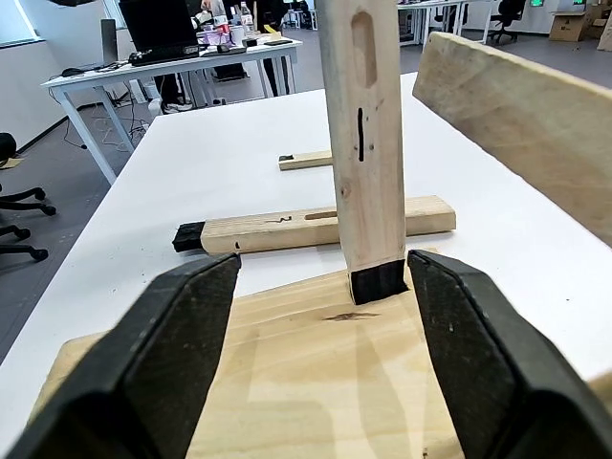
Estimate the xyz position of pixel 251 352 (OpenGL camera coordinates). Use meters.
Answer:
(-0.035, -0.059, -0.157)

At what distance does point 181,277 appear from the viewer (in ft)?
0.23

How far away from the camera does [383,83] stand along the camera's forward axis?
13.5cm

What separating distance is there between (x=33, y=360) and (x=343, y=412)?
219mm

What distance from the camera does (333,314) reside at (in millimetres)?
171

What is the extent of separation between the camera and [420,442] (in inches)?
4.54

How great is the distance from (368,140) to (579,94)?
79 millimetres

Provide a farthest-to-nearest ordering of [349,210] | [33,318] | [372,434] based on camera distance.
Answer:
1. [33,318]
2. [349,210]
3. [372,434]

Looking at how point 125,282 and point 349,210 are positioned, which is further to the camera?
point 125,282

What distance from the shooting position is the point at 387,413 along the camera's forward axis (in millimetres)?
125

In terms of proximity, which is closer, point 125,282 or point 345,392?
point 345,392

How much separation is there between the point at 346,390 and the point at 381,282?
0.07 m

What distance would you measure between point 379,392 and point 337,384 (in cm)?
1.9

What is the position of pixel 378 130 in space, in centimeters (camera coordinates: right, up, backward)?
(3.0, 5.6, -14.3)

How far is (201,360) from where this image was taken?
0.245 ft

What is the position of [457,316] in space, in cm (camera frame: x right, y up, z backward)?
(3.3, -1.7, -6.8)

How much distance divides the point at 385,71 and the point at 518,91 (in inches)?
2.15

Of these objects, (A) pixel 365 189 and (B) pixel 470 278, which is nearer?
(B) pixel 470 278

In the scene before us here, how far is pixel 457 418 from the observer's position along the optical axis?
7.0 cm

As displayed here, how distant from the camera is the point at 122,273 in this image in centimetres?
26.1

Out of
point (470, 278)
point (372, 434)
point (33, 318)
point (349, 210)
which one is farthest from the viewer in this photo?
point (33, 318)

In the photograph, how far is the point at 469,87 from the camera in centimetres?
13.2

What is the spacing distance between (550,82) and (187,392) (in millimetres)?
147
